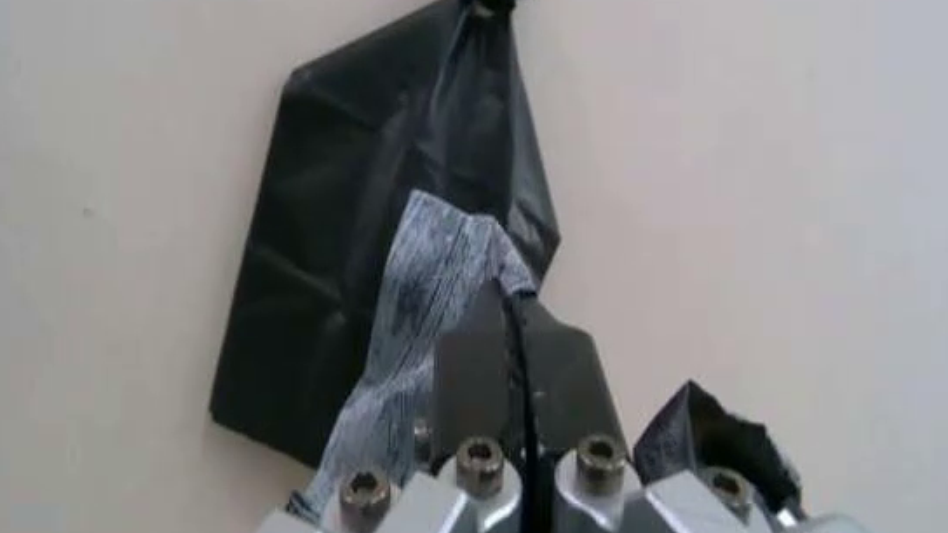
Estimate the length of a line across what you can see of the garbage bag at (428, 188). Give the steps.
True size ≈ 27.6 cm
Edge pixels: (270, 151), (554, 219)
Size in pixels = sqrt((554 - 270)^2 + (219 - 151)^2) = 292 px
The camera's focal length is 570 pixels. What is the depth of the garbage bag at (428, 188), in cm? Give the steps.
Depth = focal length * true size / size in pixels = 570 * 27.6 / 292 = 53.9 cm
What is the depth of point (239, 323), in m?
0.499
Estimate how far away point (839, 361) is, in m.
0.783
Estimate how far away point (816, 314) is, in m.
0.751
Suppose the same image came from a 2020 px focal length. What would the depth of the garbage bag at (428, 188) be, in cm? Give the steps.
Depth = focal length * true size / size in pixels = 2020 * 27.6 / 292 = 190.9 cm
